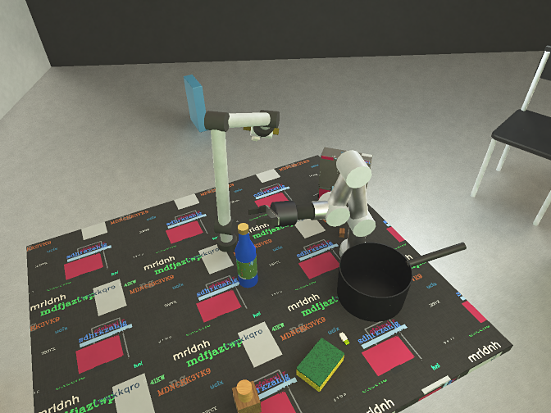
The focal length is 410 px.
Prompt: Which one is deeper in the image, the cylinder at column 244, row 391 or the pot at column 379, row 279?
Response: the pot

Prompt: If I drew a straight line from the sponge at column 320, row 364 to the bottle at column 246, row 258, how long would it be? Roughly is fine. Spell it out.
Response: thirty-four centimetres

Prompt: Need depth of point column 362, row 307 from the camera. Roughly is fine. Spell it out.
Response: one hundred fourteen centimetres

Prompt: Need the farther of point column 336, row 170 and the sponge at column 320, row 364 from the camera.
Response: point column 336, row 170

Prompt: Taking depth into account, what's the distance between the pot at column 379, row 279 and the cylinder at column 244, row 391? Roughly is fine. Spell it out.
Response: fifty-five centimetres

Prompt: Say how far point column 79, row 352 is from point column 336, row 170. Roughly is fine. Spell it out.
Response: ninety-six centimetres

